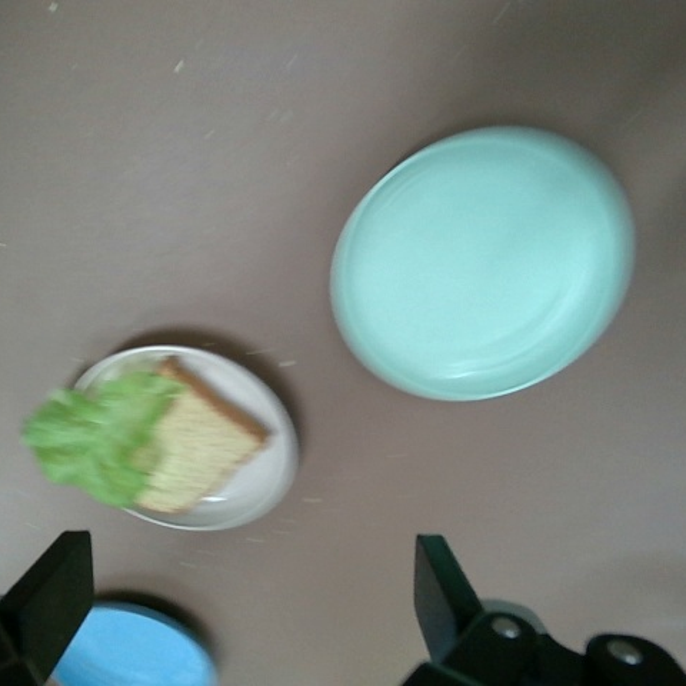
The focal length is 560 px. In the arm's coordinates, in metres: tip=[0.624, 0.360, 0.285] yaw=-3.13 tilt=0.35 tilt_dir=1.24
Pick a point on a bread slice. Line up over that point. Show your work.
Bread slice: at (205, 436)
Spot straight below the gripper: (324, 260)
Offset right in the picture ≈ -0.101 m
Offset up in the picture ≈ -0.156 m
Picture right, in the arm's axes = (cos(yaw), sin(yaw)) = (cos(-3.13), sin(-3.13)) = (-1.000, -0.012)
Picture up, in the arm's axes = (-sin(yaw), cos(yaw)) = (0.012, -1.000)
Move = offset right × picture right + offset up × picture up = -0.101 × (-1.000, -0.012) + (-0.156) × (0.012, -1.000) = (0.099, 0.157) m
Goal = tip + move = (0.624, 0.360) + (0.099, 0.157) = (0.723, 0.517) m
Length of the move = √(0.099² + 0.157²) = 0.186 m
Lined up to begin with (within 0.02 m)? 0.186 ≥ 0.02, so no
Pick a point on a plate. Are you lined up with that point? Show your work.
Plate: at (482, 267)
Spot straight below the gripper: (324, 260)
Offset right in the picture ≈ 0.118 m
Offset up in the picture ≈ -0.002 m
Picture right, in the arm's axes = (cos(yaw), sin(yaw)) = (cos(-3.13), sin(-3.13)) = (-1.000, -0.012)
Picture up, in the arm's axes = (-sin(yaw), cos(yaw)) = (0.012, -1.000)
Move = offset right × picture right + offset up × picture up = 0.118 × (-1.000, -0.012) + (-0.002) × (0.012, -1.000) = (-0.118, 0.001) m
Goal = tip + move = (0.624, 0.360) + (-0.118, 0.001) = (0.506, 0.361) m
Length of the move = √((-0.118)² + 0.001²) = 0.118 m
Lined up (within 0.02 m)? 0.118 ≥ 0.02, so no
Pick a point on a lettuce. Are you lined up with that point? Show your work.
Lettuce: at (90, 442)
Spot straight below the gripper: (324, 260)
Offset right in the picture ≈ -0.202 m
Offset up in the picture ≈ -0.162 m
Picture right, in the arm's axes = (cos(yaw), sin(yaw)) = (cos(-3.13), sin(-3.13)) = (-1.000, -0.012)
Picture up, in the arm's axes = (-sin(yaw), cos(yaw)) = (0.012, -1.000)
Move = offset right × picture right + offset up × picture up = -0.202 × (-1.000, -0.012) + (-0.162) × (0.012, -1.000) = (0.200, 0.164) m
Goal = tip + move = (0.624, 0.360) + (0.200, 0.164) = (0.824, 0.524) m
Length of the move = √(0.200² + 0.164²) = 0.259 m
Lined up (within 0.02 m)? 0.259 ≥ 0.02, so no
